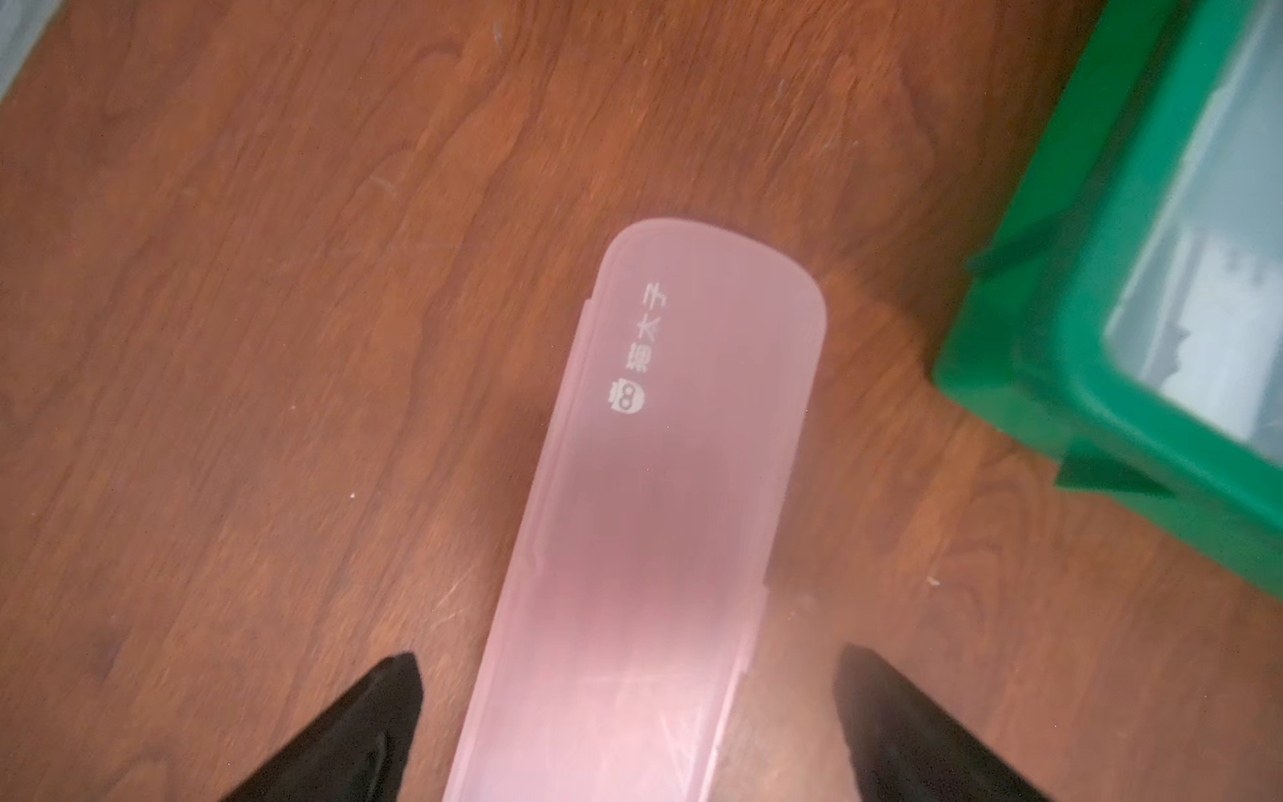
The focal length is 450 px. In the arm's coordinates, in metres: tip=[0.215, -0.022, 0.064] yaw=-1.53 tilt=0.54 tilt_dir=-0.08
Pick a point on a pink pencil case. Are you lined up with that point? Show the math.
Pink pencil case: at (635, 594)
Spot straight below the gripper: (622, 602)
Offset right in the image ≈ 0.003 m
Offset up in the image ≈ 0.002 m
Image right, in the arm's axes = (cos(yaw), sin(yaw)) = (cos(-1.53), sin(-1.53)) = (0.041, -0.999)
Image up, in the arm's axes = (-sin(yaw), cos(yaw)) = (0.999, 0.041)
Move = offset right × image right + offset up × image up = 0.003 × (0.041, -0.999) + 0.002 × (0.999, 0.041) = (0.002, -0.003) m
New position = tip + move = (0.215, -0.022) + (0.002, -0.003) = (0.217, -0.025) m
Length of the move = √(0.002² + (-0.003)²) = 0.004 m
Lined up (within 0.02 m)? 0.004 < 0.02, so yes
